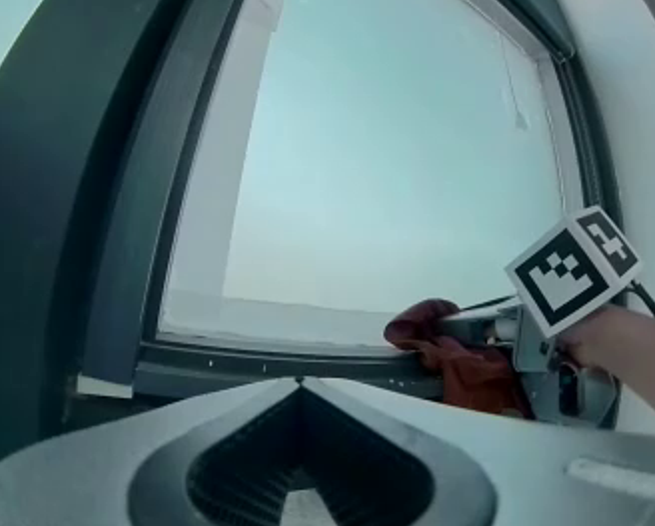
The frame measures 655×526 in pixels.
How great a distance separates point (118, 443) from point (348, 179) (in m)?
0.310

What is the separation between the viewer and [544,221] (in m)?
0.558

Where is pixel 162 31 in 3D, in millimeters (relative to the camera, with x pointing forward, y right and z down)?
(151, -108, -156)

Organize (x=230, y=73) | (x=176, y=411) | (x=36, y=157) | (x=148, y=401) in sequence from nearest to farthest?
(x=176, y=411)
(x=36, y=157)
(x=148, y=401)
(x=230, y=73)

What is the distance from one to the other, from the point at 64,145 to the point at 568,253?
1.027 feet

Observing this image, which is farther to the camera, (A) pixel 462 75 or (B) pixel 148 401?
(A) pixel 462 75

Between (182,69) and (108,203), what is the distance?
0.106 metres

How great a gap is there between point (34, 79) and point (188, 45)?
108mm

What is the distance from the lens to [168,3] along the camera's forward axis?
145 mm

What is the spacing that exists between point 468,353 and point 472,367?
0.68 inches

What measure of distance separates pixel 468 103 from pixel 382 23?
19.8 cm

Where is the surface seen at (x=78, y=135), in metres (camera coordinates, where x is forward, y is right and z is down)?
(0.114, -0.124, -0.063)

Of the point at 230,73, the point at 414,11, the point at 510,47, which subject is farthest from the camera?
the point at 510,47

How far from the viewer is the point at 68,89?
0.110 meters

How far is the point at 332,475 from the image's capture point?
93mm

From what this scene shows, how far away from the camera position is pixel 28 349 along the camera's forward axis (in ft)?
0.327

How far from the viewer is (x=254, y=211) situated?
27.4cm

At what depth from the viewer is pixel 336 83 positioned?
1.086 feet

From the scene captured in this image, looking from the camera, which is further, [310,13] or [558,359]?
[310,13]

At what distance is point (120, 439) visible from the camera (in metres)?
0.062

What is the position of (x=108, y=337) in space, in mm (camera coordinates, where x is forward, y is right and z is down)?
(140, -119, 43)

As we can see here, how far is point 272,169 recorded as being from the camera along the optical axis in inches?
11.21

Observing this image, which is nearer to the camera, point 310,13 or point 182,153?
point 182,153
